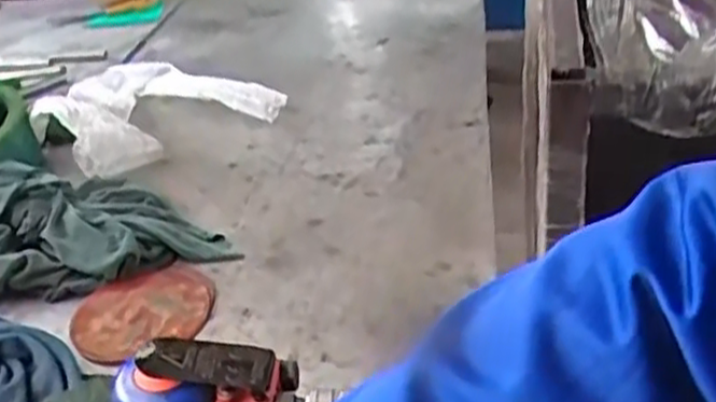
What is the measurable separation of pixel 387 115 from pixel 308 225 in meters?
0.264

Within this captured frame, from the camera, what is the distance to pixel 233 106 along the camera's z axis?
102.1cm

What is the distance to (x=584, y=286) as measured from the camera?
342 mm

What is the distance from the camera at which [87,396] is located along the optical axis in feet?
1.862

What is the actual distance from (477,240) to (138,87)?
22.32 inches

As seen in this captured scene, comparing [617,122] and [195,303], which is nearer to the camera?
[617,122]

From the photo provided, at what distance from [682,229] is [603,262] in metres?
0.036

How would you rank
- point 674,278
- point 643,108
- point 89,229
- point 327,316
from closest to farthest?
point 674,278 < point 643,108 < point 327,316 < point 89,229

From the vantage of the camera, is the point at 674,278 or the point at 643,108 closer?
the point at 674,278

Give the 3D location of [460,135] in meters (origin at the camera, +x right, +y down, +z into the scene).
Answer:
(0.118, -0.076, 0.940)

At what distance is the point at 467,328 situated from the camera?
1.211 ft

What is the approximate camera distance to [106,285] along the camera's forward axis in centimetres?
71.1

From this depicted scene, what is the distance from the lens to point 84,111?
929 millimetres

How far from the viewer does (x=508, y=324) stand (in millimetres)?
360

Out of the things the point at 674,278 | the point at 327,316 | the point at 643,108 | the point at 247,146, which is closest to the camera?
the point at 674,278

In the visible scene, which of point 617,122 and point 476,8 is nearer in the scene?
point 617,122

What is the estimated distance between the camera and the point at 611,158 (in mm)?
636

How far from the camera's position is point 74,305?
2.289 ft

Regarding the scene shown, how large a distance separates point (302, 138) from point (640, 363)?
64.9 centimetres

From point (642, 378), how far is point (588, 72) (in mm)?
286

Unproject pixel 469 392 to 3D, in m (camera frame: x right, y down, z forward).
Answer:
(0.048, 0.082, 0.347)

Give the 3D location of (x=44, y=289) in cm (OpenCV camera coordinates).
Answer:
(-27.7, 7.8, 70.9)

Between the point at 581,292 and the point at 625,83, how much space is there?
0.864 ft
